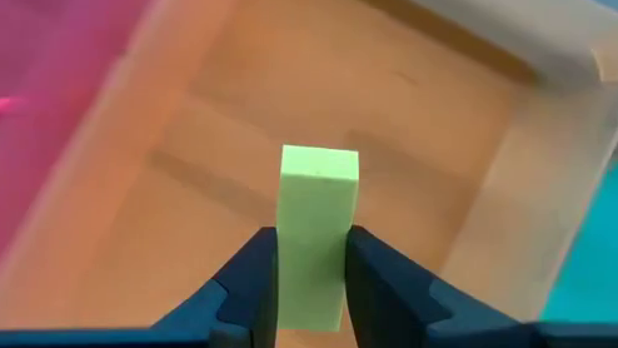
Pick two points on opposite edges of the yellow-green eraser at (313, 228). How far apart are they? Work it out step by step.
Real size ≈ 4.9 cm
Edges: (305, 329), (321, 148)
Size in the image = √((321 − 305)² + (329 − 148)²) = 182 px
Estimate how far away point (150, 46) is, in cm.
21.5
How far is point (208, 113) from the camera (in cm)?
21.5
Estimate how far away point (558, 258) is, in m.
0.223
